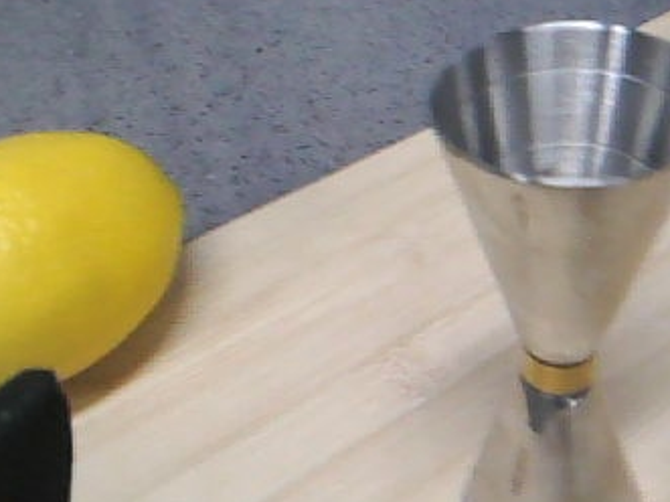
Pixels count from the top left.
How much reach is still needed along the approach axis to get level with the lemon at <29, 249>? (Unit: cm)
Approx. 11.7 cm.
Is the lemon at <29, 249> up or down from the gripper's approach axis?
Shift down.
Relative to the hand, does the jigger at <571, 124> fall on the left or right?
For the jigger at <571, 124>, it's right.
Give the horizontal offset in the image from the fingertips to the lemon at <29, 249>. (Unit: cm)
8.8 cm left, more or less.
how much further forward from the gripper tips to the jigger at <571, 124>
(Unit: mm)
70 mm.
